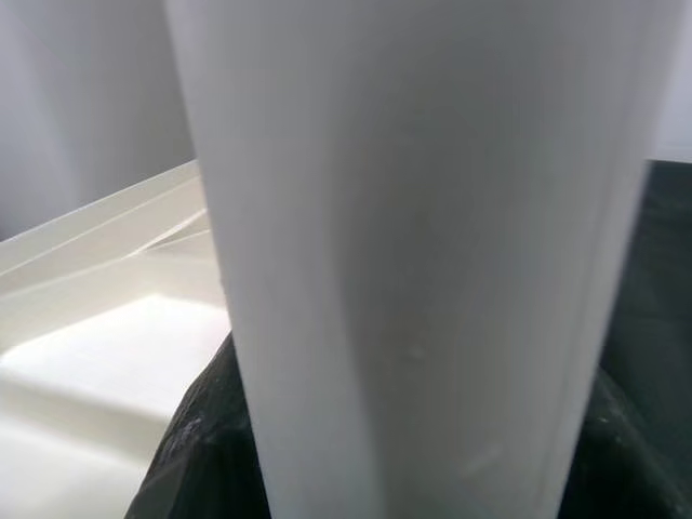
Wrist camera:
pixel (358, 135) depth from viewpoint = 5 centimeters
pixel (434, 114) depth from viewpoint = 5 centimeters
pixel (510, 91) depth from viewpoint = 5 centimeters
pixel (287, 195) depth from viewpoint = 5 centimeters
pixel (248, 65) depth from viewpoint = 5 centimeters
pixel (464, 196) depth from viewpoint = 5 centimeters
